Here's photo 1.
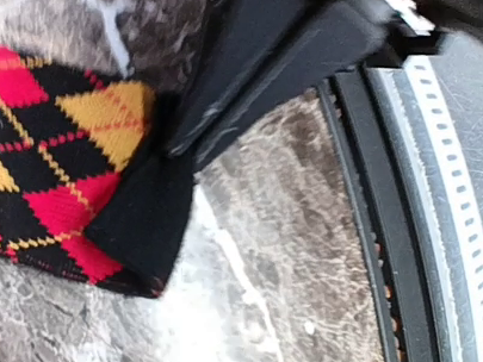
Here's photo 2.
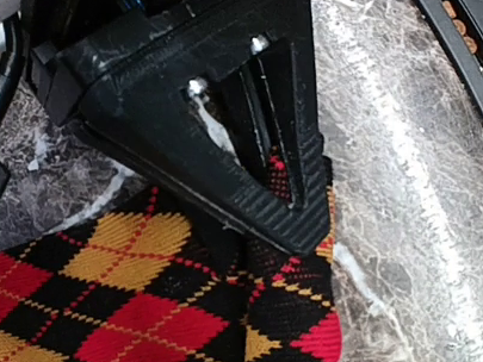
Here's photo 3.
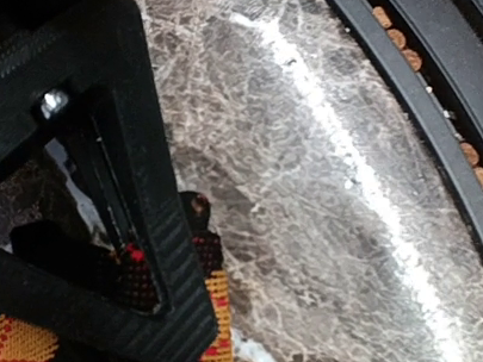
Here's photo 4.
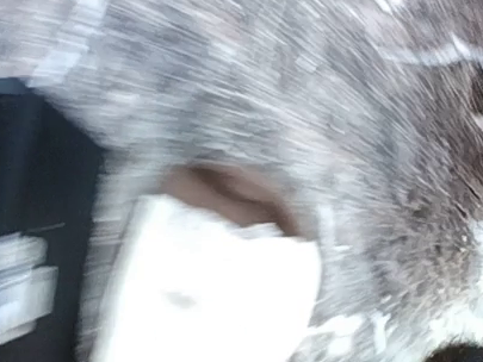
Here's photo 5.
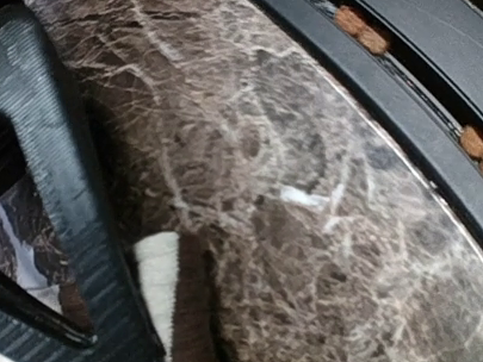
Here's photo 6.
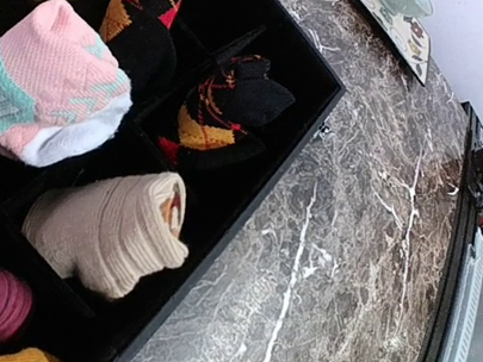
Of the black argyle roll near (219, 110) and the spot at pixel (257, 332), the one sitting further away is the spot at pixel (257, 332).
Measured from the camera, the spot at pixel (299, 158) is 14.9 inches away.
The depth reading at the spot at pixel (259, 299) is 11.8 inches.
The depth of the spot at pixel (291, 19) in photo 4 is 7.6 inches.
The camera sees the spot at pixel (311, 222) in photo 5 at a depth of 3.8 inches.
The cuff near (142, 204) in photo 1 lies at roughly 5.1 inches from the camera.
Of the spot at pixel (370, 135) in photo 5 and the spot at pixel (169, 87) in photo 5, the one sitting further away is the spot at pixel (169, 87) in photo 5.
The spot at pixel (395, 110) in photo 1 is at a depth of 9.2 inches.
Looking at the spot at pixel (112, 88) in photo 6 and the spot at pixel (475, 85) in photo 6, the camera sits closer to the spot at pixel (112, 88) in photo 6.
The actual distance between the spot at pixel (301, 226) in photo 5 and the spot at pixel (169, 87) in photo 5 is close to 2.1 inches.
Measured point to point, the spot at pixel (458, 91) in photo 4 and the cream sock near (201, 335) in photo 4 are 6.4 inches apart.
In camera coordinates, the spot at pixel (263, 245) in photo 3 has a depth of 4.4 inches.
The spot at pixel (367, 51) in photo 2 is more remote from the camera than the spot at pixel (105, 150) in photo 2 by 1.2 inches.
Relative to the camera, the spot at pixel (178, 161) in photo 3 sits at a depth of 4.6 inches.
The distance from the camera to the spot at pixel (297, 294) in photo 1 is 6.5 inches.
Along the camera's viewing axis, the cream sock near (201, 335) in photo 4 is 6.0 inches out.
